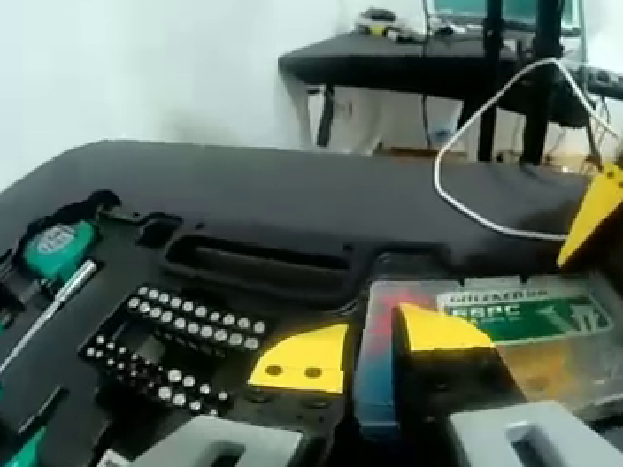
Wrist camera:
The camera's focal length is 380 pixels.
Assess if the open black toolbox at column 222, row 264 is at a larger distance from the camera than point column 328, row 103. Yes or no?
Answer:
no
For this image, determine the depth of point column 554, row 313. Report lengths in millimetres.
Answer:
127 millimetres
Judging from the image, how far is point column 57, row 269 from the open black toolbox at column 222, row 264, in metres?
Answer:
0.109 metres
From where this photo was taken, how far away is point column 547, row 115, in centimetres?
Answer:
47.3 centimetres
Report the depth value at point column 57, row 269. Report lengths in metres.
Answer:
0.192 metres
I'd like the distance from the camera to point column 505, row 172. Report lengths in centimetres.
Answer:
30.7 centimetres
